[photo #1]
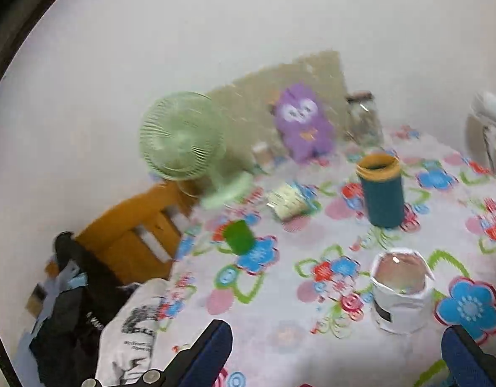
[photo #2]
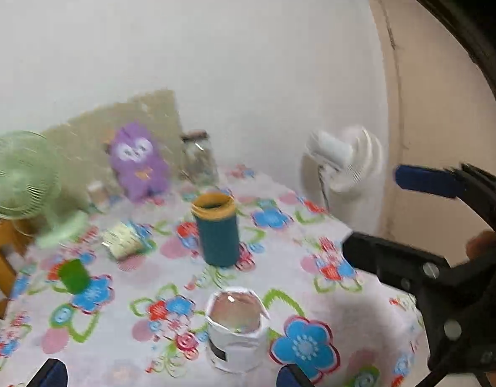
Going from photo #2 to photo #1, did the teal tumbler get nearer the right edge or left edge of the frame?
Right edge.
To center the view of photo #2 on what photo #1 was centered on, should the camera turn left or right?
Left.
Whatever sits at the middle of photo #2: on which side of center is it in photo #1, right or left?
Right.
